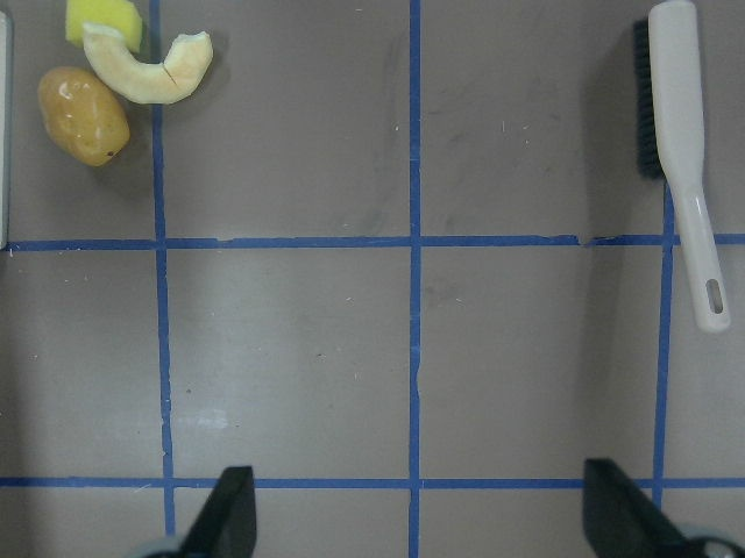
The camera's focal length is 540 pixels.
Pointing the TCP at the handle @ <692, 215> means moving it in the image up.
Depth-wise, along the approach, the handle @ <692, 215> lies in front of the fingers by 29.6 centimeters.
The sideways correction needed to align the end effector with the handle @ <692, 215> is 24.7 centimeters to the right.
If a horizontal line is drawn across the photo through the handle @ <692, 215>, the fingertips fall below it.
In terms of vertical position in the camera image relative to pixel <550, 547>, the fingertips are further up.
